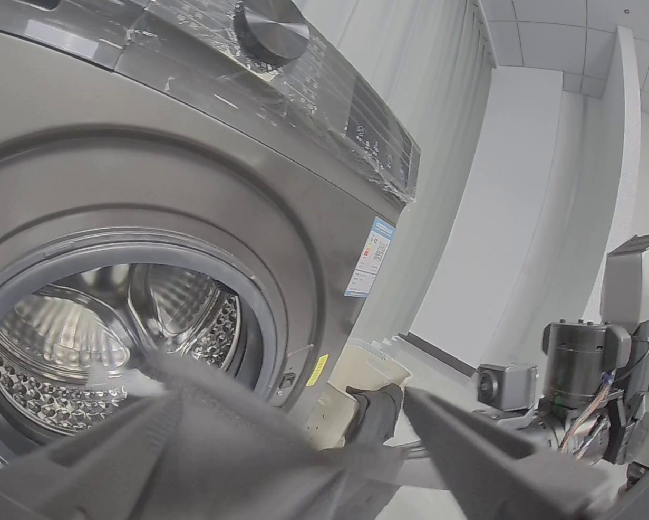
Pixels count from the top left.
Input: depth of point <316, 305>
(A) 0.335 m
(B) 0.162 m
Output: A
Input: Point <451, 165> — depth?
(A) 4.106 m
(B) 1.961 m
(C) 0.448 m
(D) 0.937 m
Output: B
Input: Point <486, 174> is how far from point <316, 305>?
(A) 12.252 m
(B) 5.671 m
(C) 26.471 m
(D) 2.625 m
Output: D
Input: farther from camera: point <353, 382> than point <257, 128>?
(A) No
(B) Yes
Output: B
Input: Is point <282, 260> nearer the camera than point <486, 174> is?
(A) Yes
(B) No
Output: A
Input: From point <257, 128>, how far is point <282, 260>?
(A) 0.047 m
(B) 0.066 m
(C) 0.093 m
(D) 0.130 m
Output: D
Input: I want to know how far point <55, 247> is from the camera.
(A) 0.076 m
(B) 0.120 m
(C) 0.031 m
(D) 0.048 m
Output: B
Input: Measure the straight-line distance from point <451, 165> to point <55, 247>.
(A) 0.760 m
(B) 1.581 m
(C) 2.281 m
(D) 1.096 m
Output: C
